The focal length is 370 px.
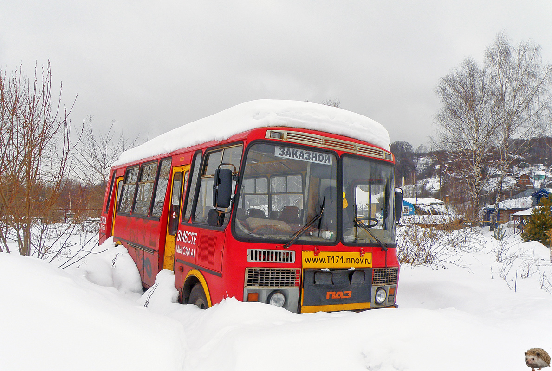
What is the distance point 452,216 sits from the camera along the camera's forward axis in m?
13.1

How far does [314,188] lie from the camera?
155 inches

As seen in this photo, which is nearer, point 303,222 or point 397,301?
point 303,222

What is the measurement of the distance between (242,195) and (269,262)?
2.38ft

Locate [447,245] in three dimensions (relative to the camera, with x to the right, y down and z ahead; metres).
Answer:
(5.90, 2.06, 12.72)

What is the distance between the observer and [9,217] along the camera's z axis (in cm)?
504

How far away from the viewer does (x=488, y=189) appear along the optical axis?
26.9m

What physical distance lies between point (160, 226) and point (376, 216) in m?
3.36

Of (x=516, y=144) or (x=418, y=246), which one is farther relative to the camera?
(x=516, y=144)

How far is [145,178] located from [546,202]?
18.2 m

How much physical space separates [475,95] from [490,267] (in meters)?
18.3

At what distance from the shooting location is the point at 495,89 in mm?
23438

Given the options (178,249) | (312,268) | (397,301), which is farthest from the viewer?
(397,301)

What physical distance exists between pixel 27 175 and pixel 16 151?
0.32m

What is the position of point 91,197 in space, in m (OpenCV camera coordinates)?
(-3.30, 0.22, 6.59)

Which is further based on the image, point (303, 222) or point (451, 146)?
point (451, 146)

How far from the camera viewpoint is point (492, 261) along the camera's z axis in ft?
34.2

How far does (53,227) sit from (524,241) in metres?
17.3

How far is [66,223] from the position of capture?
19.9 feet

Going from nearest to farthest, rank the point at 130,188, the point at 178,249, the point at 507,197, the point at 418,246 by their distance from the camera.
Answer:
1. the point at 178,249
2. the point at 130,188
3. the point at 418,246
4. the point at 507,197

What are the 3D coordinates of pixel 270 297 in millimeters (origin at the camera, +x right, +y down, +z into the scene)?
(-55, 1108, 3662)

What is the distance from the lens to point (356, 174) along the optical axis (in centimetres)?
425

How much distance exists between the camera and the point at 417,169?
58438 mm
